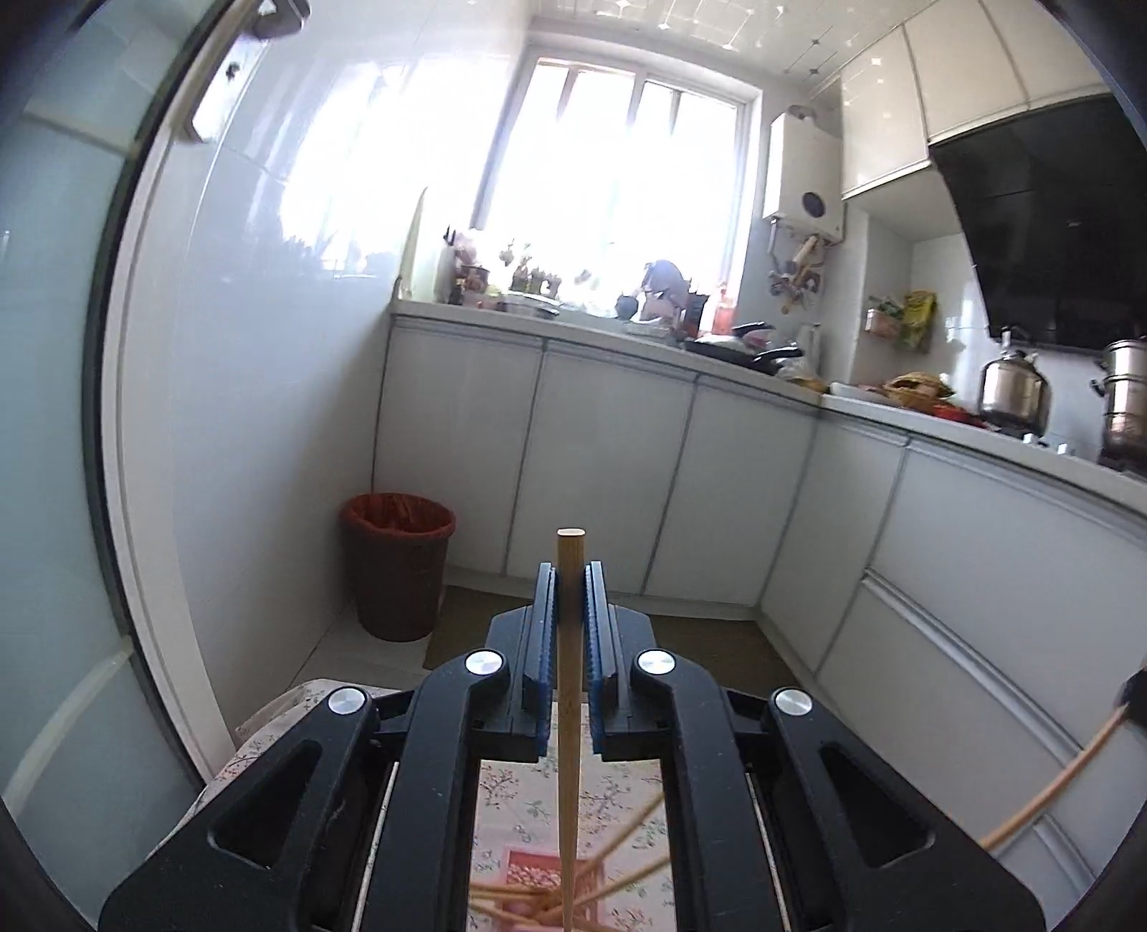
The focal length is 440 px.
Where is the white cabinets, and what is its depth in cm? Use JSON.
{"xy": [608, 459], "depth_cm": 114.8}
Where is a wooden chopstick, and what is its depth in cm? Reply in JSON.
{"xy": [570, 687], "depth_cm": 11.8}
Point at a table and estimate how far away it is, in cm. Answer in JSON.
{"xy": [631, 803], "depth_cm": 38.7}
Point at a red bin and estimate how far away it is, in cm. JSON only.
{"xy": [397, 560], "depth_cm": 87.8}
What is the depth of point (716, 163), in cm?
156.1
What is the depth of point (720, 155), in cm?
155.2
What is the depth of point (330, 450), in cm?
82.7
